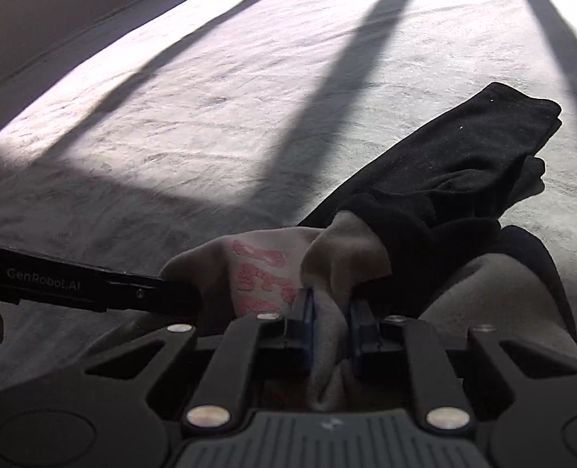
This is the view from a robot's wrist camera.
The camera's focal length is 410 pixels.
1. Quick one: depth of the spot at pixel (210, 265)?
19.0cm.
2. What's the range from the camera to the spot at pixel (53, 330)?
28.2cm.
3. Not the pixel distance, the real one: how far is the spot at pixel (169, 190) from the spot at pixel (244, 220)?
9.7cm.
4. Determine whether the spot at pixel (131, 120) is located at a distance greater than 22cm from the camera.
Yes.
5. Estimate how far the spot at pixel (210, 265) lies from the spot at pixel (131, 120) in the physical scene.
39.2cm.
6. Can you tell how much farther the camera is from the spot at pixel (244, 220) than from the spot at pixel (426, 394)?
26.2cm.
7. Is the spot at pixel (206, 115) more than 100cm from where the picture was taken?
No.
